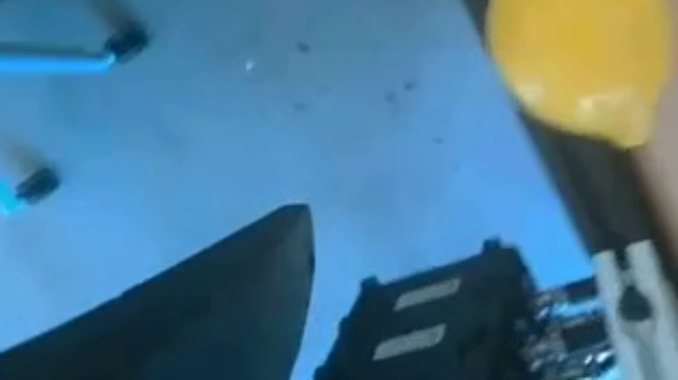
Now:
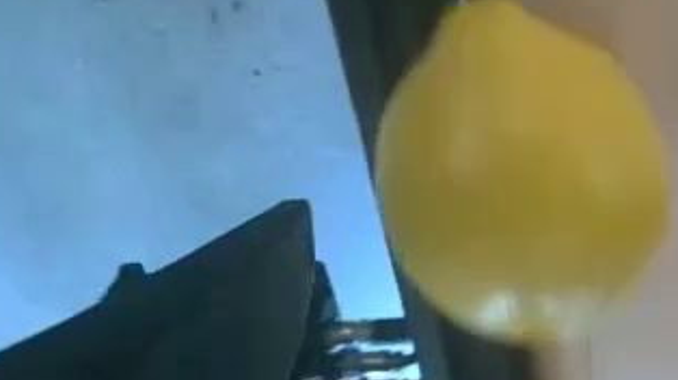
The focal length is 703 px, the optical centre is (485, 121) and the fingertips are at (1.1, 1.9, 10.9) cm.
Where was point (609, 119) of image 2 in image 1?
out of view
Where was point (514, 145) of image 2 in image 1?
[561, 9]
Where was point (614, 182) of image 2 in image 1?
[628, 18]
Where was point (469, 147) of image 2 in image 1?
[534, 18]
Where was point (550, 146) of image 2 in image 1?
[584, 7]
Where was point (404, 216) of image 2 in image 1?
[514, 68]
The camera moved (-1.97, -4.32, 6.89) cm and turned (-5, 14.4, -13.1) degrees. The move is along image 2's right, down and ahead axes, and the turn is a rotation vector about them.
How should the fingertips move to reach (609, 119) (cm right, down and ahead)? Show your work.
In image 1: out of view, so can't triangulate
Depth ≈ 9.7 cm
Right of the camera = (x - centre x) × depth / focal length = (609 - 485) × 9.7 / 703 = 1.7 cm
Down from the camera = (y - centre y) × depth / focal length = (119 - 121) × 9.7 / 703 = 0.0 cm
Offset = (right, down, depth) - fingertips = (1.7, 0.0, 9.7) - (1.1, 1.9, 10.9) = (0.6, -1.9, -1.2) cm
Between the fingers? no
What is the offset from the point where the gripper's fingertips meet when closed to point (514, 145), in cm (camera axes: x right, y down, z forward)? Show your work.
In image 1: (561, 9)
Lens distortion: small
Without the rotation = (561, 9) rotated by (5, -14.4, 13.1) degrees = (416, -54)
Parallax in y = -54 - 145 = -199 px
Pixels from centre = -54 - 121 = -175 px
Depth = (focal length × move down - pixels from centre × move ahead) / parallax = (703 × (-4.32) - (-175) × 6.89) / (-199) = (-3036.96 - (-1205.75)) / (-199) = -1831.21 / (-199) = 9.2 cm
Right of the camera = (x - centre x) × depth / focal length = (514 - 485) × 9.2 / 703 = 0.4 cm
Down from the camera = (y - centre y) × depth / focal length = (145 - 121) × 9.2 / 703 = 0.3 cm
Offset = (right, down, depth) - fingertips = (0.4, 0.3, 9.2) - (1.1, 1.9, 10.9) = (-0.7, -1.6, -1.7) cm
Between the fingers? no
